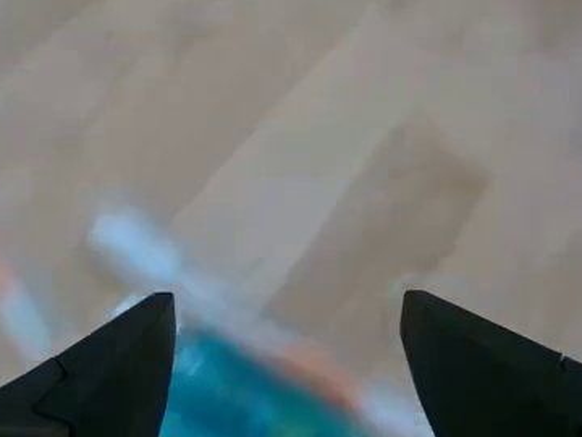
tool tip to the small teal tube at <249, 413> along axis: 4.8 cm.
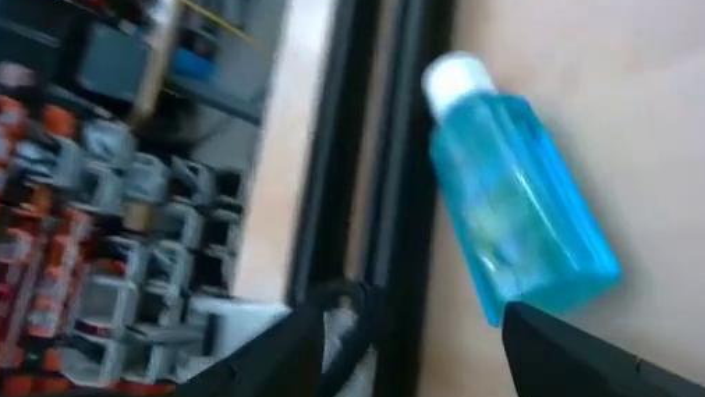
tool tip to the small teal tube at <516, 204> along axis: 2.3 cm.
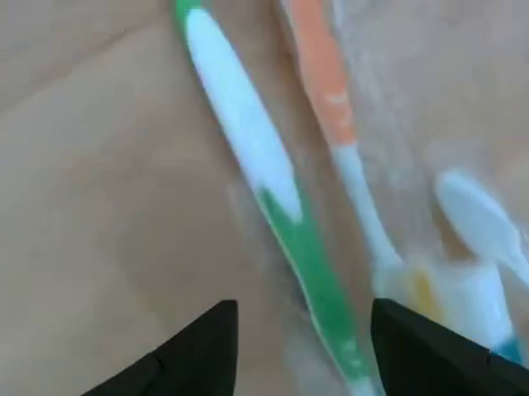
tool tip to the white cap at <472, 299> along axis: 2.3 cm.
